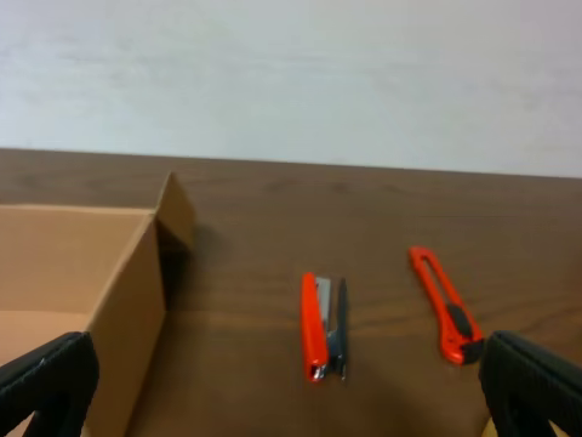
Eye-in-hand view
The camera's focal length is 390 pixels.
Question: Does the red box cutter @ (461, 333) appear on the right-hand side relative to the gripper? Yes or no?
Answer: Yes.

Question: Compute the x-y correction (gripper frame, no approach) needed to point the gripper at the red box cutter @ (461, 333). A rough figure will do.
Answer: 14 cm to the right, 14 cm down.

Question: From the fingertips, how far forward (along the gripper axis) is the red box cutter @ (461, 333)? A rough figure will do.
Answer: ~18 cm.

